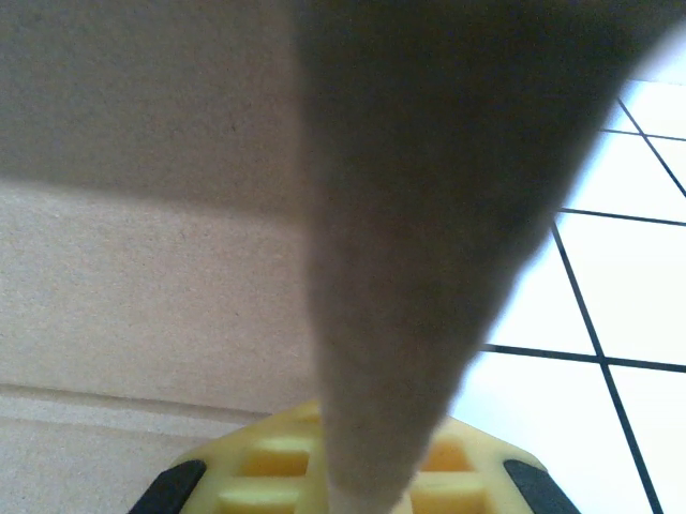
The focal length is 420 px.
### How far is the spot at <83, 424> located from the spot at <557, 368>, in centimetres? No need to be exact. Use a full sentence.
A straight line from the spot at <83, 424> to the spot at <557, 368> would be 19 cm long.

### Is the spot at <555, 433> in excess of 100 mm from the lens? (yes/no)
Yes

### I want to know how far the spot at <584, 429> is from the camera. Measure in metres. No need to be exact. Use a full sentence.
From the viewpoint of this photo, the spot at <584, 429> is 0.16 m away.

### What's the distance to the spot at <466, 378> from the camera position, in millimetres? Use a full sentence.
From where the picture was taken, the spot at <466, 378> is about 175 mm away.

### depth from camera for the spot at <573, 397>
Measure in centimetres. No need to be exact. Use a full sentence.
The spot at <573, 397> has a depth from the camera of 17 cm.

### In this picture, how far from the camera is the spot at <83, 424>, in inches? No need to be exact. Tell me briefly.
The depth of the spot at <83, 424> is 6 in.

